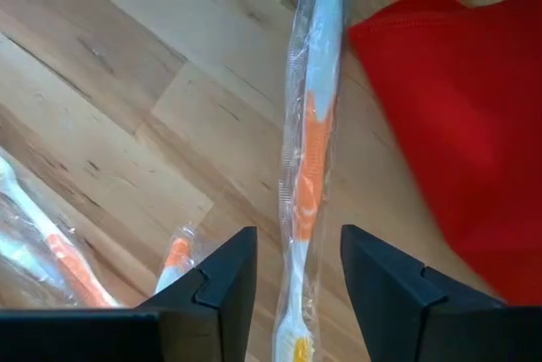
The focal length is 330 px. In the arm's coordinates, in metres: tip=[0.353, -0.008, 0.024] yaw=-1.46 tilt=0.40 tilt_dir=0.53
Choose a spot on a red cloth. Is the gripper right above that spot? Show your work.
Red cloth: pixel (477, 131)
Spot straight below the gripper: (309, 225)
Offset right in the image ≈ 0.064 m
Offset up in the image ≈ 0.037 m
Image right, in the arm's axes = (cos(yaw), sin(yaw)) = (cos(-1.46), sin(-1.46)) = (0.111, -0.994)
Image up, in the arm's axes = (-sin(yaw), cos(yaw)) = (0.994, 0.111)
Move = offset right · image right + offset up · image up = 0.064 · (0.111, -0.994) + 0.037 · (0.994, 0.111) = (0.044, -0.060) m
New position = tip + move = (0.353, -0.008) + (0.044, -0.060) = (0.397, -0.068) m
Distance to move = √(0.044² + (-0.060)²) = 0.074 m
Lined up (within 0.02 m)? 0.074 ≥ 0.02, so no
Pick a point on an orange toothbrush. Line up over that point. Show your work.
Orange toothbrush: pixel (309, 172)
Spot straight below the gripper: (309, 225)
Offset right in the image ≈ 0.000 m
Offset up in the image ≈ 0.022 m
Image right, in the arm's axes = (cos(yaw), sin(yaw)) = (cos(-1.46), sin(-1.46)) = (0.111, -0.994)
Image up, in the arm's axes = (-sin(yaw), cos(yaw)) = (0.994, 0.111)
Move = offset right · image right + offset up · image up = 0.000 · (0.111, -0.994) + 0.022 · (0.994, 0.111) = (0.022, 0.002) m
New position = tip + move = (0.353, -0.008) + (0.022, 0.002) = (0.375, -0.006) m
Distance to move = √(0.022² + 0.002²) = 0.022 m
Lined up to begin with (within 0.02 m)? 0.022 ≥ 0.02, so no
